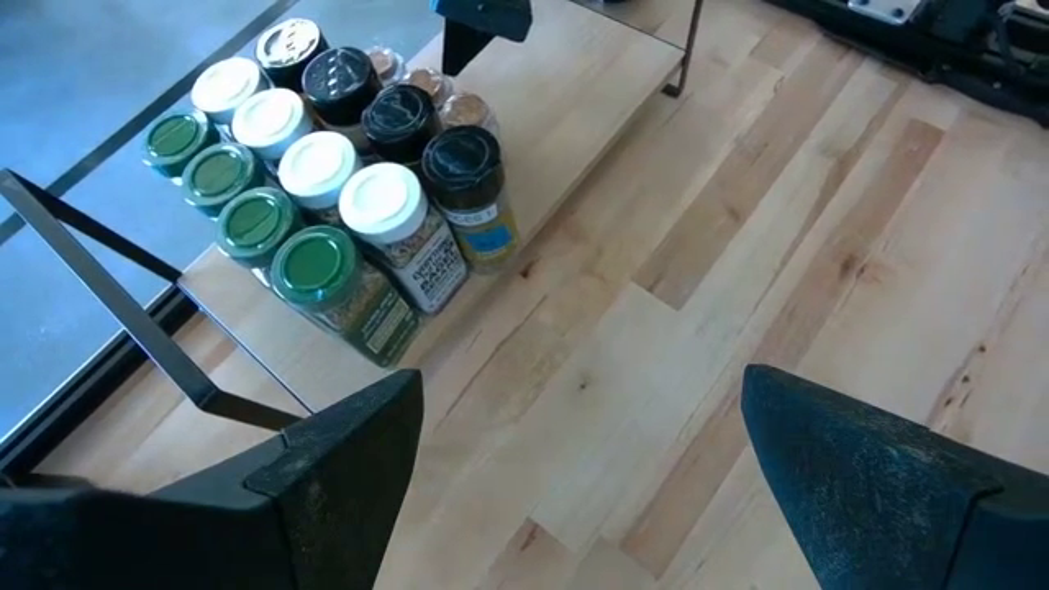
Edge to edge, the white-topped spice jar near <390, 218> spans 0.039 metres.
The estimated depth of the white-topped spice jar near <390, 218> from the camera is 0.274 metres.
